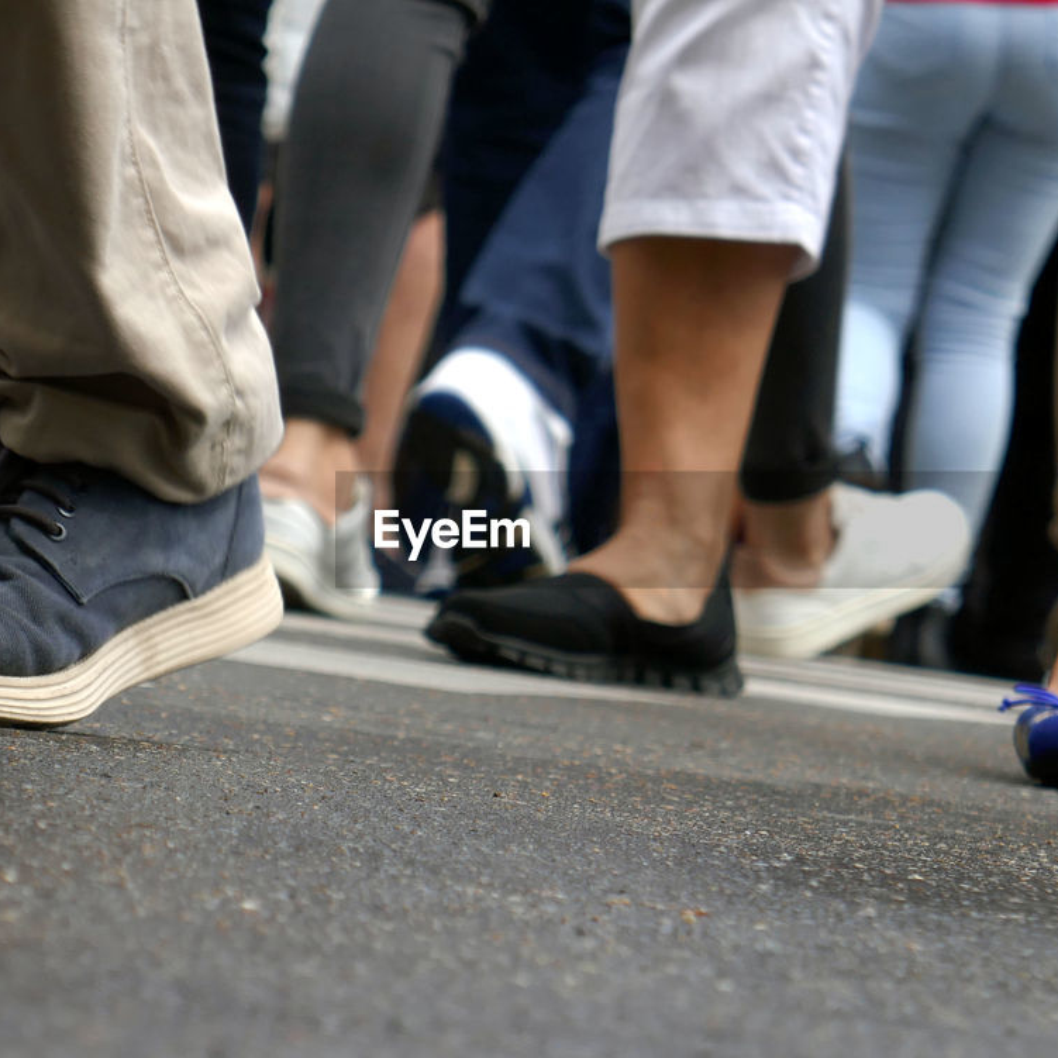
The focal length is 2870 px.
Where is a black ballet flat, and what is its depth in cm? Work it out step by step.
Location: (590, 634)
Opposite edges: (436, 617), (734, 652)
Apparent size = √((734 - 436)² + (652 - 617)²) = 300 px
True size ≈ 20.8 cm
Depth = focal length × true size / apparent size = 2870 × 20.8 / 300 = 199.0 cm
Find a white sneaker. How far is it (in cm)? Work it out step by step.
Location: (861, 574)
Opposite edges: (741, 650), (961, 509)
Apparent size = √((961 - 741)² + (650 - 509)²) = 261 px
True size ≈ 25.2 cm
Depth = focal length × true size / apparent size = 2870 × 25.2 / 261 = 277.1 cm
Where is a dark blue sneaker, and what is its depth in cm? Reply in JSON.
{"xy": [33, 600], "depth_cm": 140.6}
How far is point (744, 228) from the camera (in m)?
1.980
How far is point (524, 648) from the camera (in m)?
1.968
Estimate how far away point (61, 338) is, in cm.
138.6
